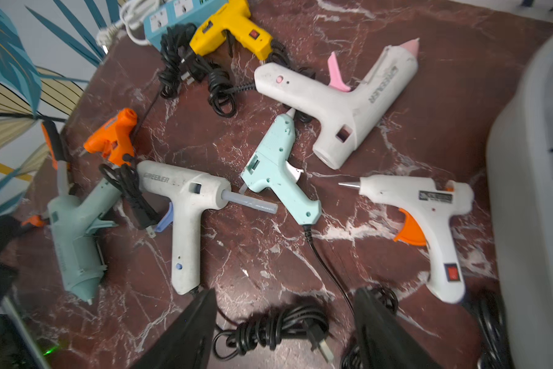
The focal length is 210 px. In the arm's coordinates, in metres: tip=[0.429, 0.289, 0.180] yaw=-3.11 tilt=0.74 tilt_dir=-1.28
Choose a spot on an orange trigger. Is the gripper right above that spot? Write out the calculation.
Orange trigger: pixel (410, 234)
Where the gripper would land: (315, 260)
Error right in the picture ≈ 0.101 m
Error up in the picture ≈ 0.029 m
Picture right, in the arm's axes = (cos(yaw), sin(yaw)) = (cos(-3.11), sin(-3.11)) = (-1.000, -0.032)
Picture up, in the arm's axes = (-sin(yaw), cos(yaw)) = (0.032, -1.000)
Move = error right × picture right + error up × picture up = 0.101 × (-1.000, -0.032) + 0.029 × (0.032, -1.000) = (-0.100, -0.032) m
Goal = tip + move = (0.429, 0.289) + (-0.100, -0.032) = (0.329, 0.257) m
Length of the move = √((-0.100)² + (-0.032)²) = 0.105 m
Lined up (within 0.02 m)? 0.105 ≥ 0.02, so no
